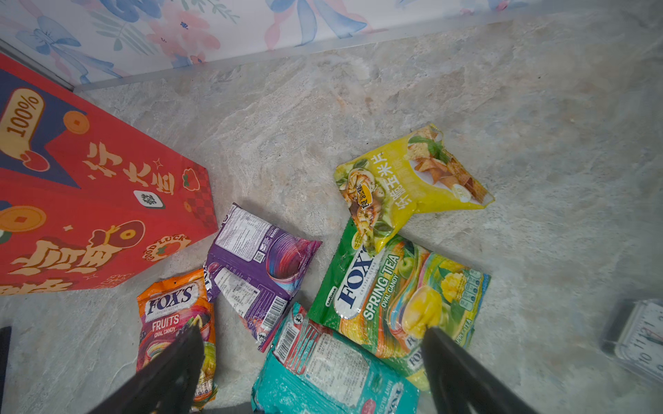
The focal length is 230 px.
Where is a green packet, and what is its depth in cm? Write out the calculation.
Location: (394, 294)
Edge pixels: (376, 355), (423, 248)
Span in the image = sqrt((423 - 376)^2 + (355 - 248)^2) = 117 px
True span ≈ 12.1 cm
Depth = focal length * true span / span in the image = 230 * 12.1 / 117 = 23.8 cm
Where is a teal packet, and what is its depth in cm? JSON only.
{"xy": [321, 374], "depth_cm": 24.8}
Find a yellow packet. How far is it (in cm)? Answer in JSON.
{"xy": [406, 178], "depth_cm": 26.8}
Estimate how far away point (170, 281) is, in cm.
35.2
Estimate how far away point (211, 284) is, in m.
0.31
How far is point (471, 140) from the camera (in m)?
0.30
